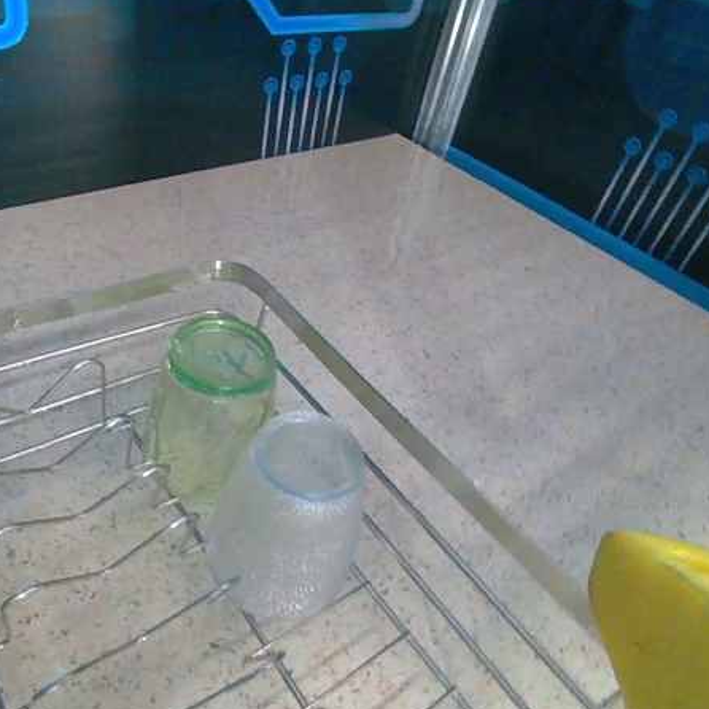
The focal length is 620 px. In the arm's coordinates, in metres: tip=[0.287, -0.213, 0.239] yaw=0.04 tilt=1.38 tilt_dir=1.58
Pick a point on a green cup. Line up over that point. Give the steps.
Green cup: at (210, 402)
Spot straight below the gripper: below the image
Offset right in the image: about -0.015 m
Offset up in the image: about 0.160 m
Image right, in the arm's axes = (cos(yaw), sin(yaw)) = (cos(0.04), sin(0.04)) = (0.999, 0.040)
Image up, in the arm's axes = (-sin(yaw), cos(yaw)) = (-0.040, 0.999)
Move = offset right * image right + offset up * image up = -0.015 * (0.999, 0.040) + 0.160 * (-0.040, 0.999) = (-0.021, 0.159) m
Goal = tip + move = (0.287, -0.213) + (-0.021, 0.159) = (0.266, -0.054) m
Distance to move = sqrt((-0.021)^2 + 0.159^2) = 0.160 m
Lined up to begin with (within 0.02 m)? 0.160 >= 0.02, so no
